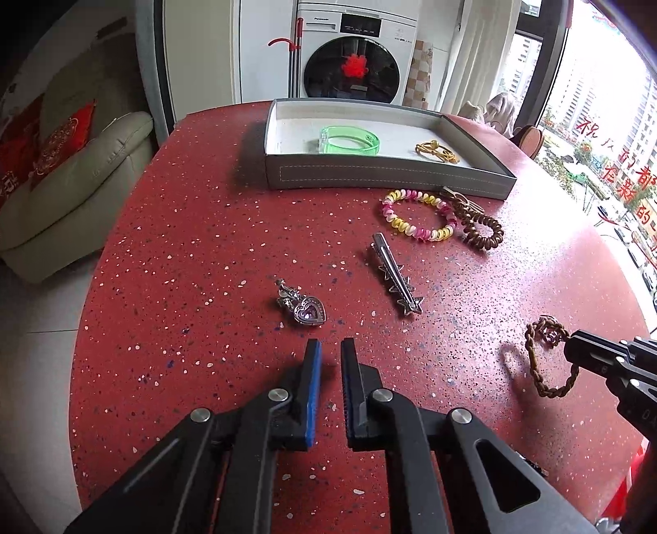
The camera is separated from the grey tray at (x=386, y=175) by 8.7 inches.
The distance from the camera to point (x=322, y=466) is 4.0 inches.
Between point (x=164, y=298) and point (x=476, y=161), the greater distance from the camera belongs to point (x=476, y=161).
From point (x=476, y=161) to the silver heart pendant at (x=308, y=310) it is 13.2 inches.
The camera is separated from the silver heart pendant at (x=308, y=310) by 5.8 inches.
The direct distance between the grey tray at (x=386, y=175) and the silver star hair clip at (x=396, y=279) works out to 4.5 inches.
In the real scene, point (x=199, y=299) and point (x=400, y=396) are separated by 5.3 inches, point to point.
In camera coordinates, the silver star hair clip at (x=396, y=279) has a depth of 6.4 inches.
